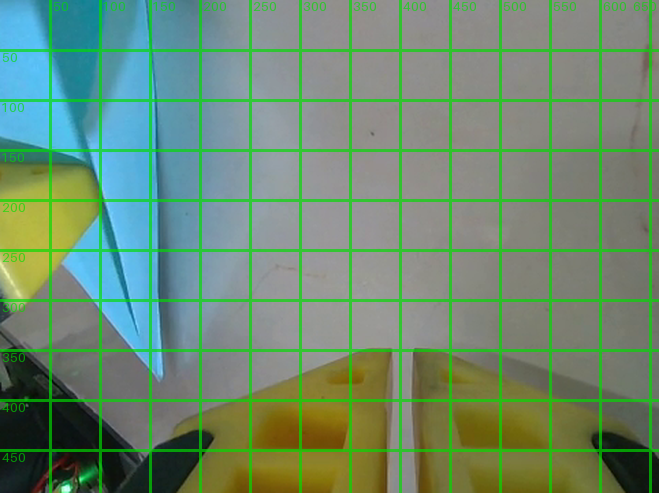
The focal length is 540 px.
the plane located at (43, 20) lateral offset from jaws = 8.6 centimetres left.
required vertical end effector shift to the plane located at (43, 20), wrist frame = 5.0 centimetres up.
